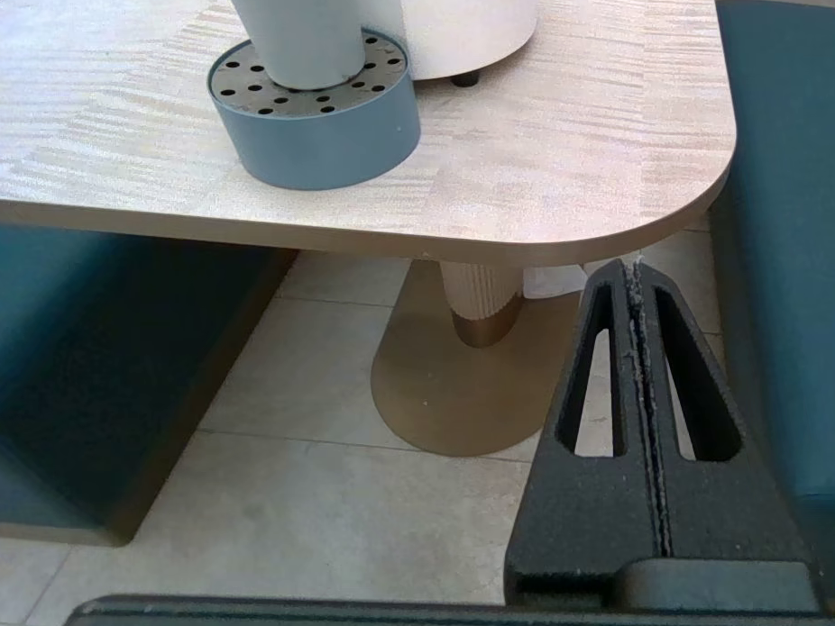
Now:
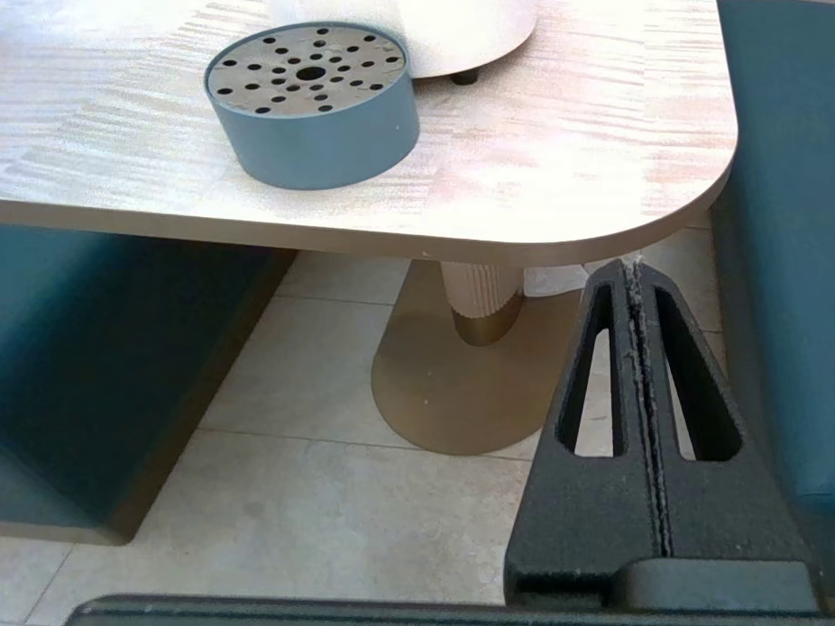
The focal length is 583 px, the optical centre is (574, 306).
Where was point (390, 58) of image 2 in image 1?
[392, 60]
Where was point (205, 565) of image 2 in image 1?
[204, 566]
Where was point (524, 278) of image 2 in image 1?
[523, 280]
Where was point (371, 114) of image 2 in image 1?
[373, 116]
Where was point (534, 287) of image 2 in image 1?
[533, 289]
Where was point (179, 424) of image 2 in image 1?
[179, 426]
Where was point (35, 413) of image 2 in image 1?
[35, 414]
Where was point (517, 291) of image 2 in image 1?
[516, 293]
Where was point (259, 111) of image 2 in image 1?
[261, 112]
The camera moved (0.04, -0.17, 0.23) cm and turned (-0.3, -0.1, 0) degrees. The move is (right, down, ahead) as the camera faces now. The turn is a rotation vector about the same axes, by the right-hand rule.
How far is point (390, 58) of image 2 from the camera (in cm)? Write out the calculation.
Match in image 1: (392, 60)
Lens distortion: small
Corrected for the turn = (392, 60) rotated by (0.3, 0.1, 0) degrees = (393, 57)
Disparity in x = 393 - 390 = 3 px, too small to triangulate
Depth by eye ≈ 37.1 cm
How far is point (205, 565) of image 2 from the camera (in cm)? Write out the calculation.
Match in image 1: (204, 566)
Lens distortion: small
Corrected for the turn = (204, 566) rotated by (0.3, 0.1, 0) degrees = (206, 562)
Disparity in y = 562 - 565 = -3 px, too small to triangulate
Depth by eye ≈ 90.6 cm
